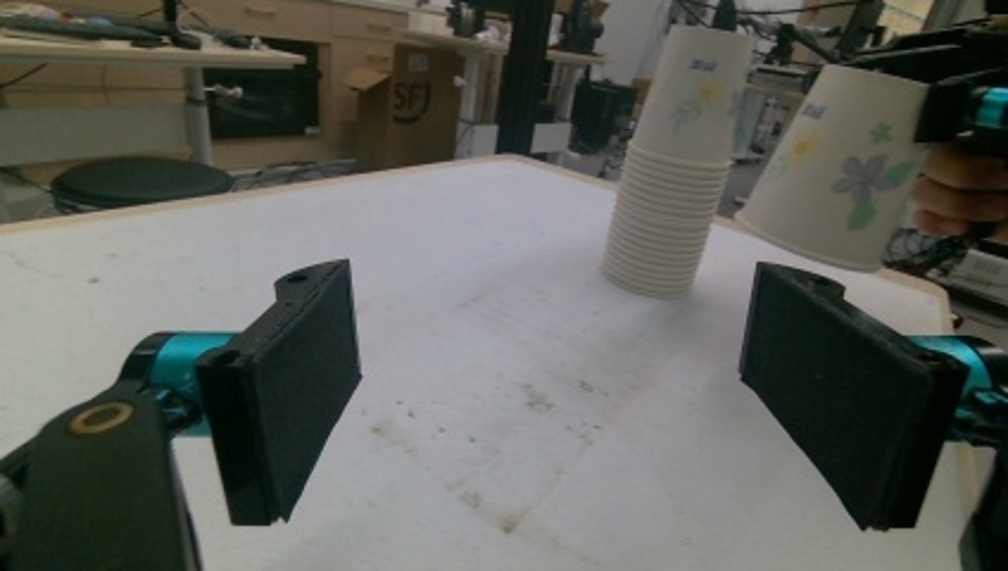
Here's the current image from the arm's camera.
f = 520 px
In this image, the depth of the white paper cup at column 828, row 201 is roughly 23 cm.
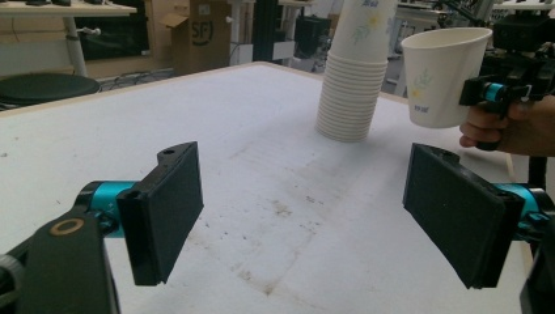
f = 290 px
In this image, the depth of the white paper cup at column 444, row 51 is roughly 24 cm.
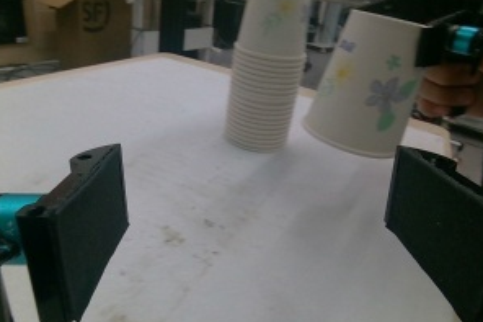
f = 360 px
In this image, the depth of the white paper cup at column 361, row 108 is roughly 22 cm.
